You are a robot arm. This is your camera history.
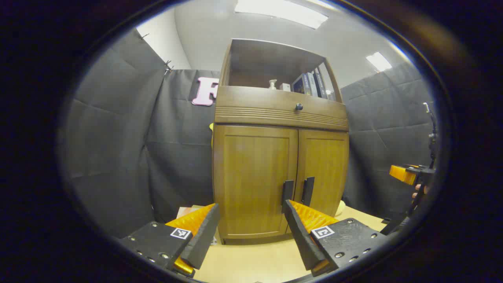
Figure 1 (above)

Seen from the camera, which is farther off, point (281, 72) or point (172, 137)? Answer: Point (172, 137), I'd say.
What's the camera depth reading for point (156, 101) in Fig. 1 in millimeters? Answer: Close to 821 mm.
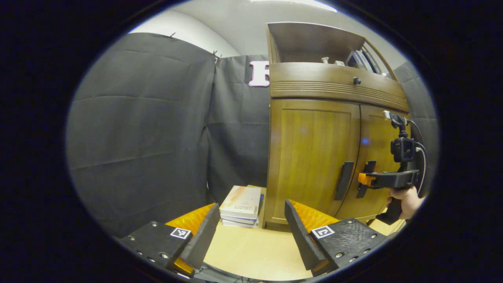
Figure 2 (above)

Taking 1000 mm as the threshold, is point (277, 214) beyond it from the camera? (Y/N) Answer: N
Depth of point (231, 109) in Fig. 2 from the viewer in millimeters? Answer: Estimated at 1012 mm.
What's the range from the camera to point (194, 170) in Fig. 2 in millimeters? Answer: It's roughly 890 mm from the lens.
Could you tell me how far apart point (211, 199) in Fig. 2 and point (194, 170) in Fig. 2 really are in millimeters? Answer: Somewhere around 409 mm.
